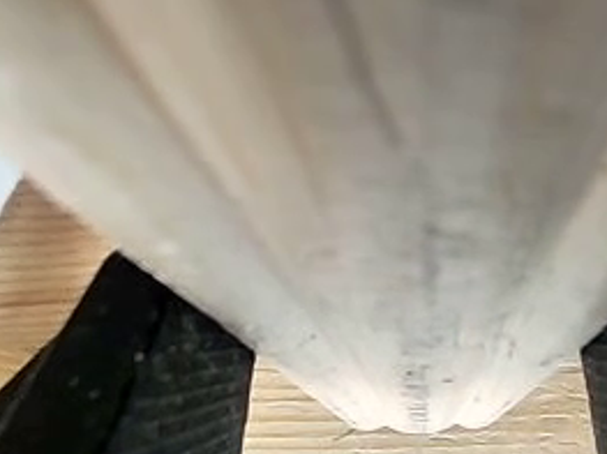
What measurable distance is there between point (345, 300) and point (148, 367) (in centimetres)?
1.8

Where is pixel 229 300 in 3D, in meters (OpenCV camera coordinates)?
(-0.007, 0.007, 0.071)

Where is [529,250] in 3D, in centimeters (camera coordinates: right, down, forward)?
(1.9, 0.2, 5.8)

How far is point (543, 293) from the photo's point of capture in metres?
0.064

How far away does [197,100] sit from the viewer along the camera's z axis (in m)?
0.046

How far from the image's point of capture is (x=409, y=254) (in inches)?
2.31

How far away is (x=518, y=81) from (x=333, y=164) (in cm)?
1.5

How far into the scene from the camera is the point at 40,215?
0.702 feet

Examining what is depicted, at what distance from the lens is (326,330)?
7.3 cm

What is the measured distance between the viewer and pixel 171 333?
0.070 meters

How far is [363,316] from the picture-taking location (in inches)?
2.71

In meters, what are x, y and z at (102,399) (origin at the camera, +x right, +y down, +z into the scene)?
(-0.017, 0.014, 0.063)

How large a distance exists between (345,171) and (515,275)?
2.1cm

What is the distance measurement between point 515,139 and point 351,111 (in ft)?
0.038

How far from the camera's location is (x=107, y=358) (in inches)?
2.59

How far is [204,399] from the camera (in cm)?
7.6
